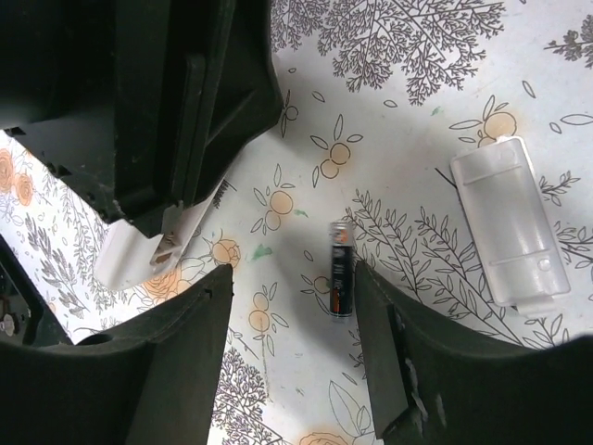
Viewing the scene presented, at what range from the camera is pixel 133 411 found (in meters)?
0.061

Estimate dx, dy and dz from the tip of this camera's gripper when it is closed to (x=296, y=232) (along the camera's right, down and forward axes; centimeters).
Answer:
(0.1, -1.6, 2.1)

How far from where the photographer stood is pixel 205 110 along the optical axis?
87mm

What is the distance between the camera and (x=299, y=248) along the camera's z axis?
0.170 m

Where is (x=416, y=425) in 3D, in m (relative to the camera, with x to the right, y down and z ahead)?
(0.025, 0.041, 0.075)

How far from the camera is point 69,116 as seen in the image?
76mm

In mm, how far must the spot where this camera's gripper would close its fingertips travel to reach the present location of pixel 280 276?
28

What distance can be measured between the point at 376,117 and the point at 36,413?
0.458 ft

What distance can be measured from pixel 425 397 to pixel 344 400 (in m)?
0.104

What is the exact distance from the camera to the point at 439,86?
13.5cm

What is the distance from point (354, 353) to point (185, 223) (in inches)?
3.99

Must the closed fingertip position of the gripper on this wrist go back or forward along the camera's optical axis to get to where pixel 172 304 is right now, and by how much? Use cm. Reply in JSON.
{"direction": "back", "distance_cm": 4.9}

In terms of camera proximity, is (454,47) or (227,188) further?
(227,188)

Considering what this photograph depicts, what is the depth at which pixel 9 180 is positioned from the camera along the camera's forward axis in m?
0.318

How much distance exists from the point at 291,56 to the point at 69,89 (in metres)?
0.118

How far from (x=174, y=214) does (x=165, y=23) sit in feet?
0.158

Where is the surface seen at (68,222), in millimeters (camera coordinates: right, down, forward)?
(-172, -3, 272)

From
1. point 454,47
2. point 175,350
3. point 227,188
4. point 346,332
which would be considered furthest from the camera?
point 227,188

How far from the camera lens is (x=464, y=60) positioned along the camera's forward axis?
130 millimetres

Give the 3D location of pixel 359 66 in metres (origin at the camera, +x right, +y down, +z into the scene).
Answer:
(0.026, -0.066, 0.150)

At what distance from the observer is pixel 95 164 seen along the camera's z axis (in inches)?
3.08

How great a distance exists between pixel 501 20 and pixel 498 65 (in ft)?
0.049

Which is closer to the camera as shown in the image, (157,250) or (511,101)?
(511,101)

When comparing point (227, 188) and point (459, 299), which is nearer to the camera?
point (459, 299)

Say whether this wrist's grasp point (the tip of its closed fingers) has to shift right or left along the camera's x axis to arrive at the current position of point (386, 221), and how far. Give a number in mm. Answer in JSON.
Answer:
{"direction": "right", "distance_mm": 38}

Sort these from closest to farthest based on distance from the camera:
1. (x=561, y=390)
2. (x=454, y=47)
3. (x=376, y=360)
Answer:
(x=561, y=390), (x=376, y=360), (x=454, y=47)

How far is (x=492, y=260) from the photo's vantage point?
125mm
